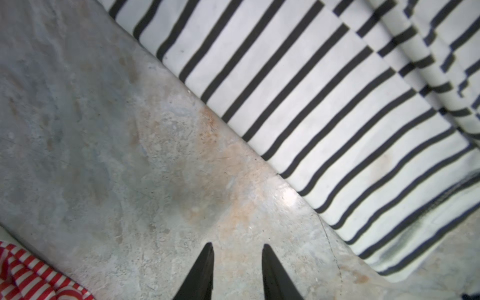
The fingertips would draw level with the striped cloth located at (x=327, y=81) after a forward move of 56 millimeters.
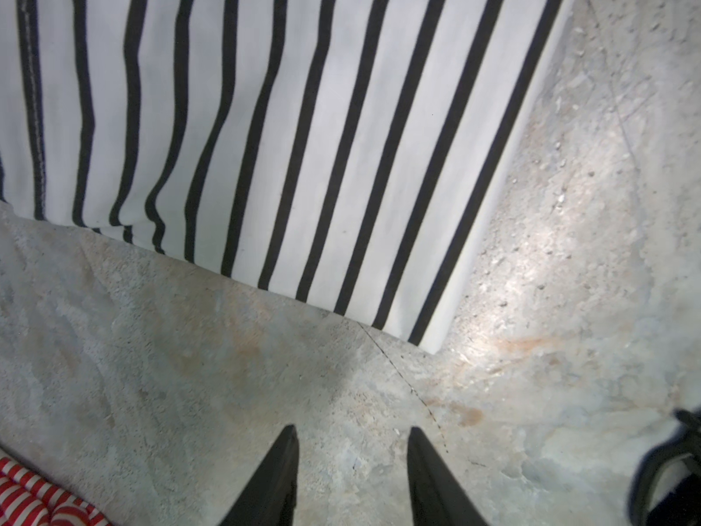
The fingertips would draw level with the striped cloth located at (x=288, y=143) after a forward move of 83 millimeters.
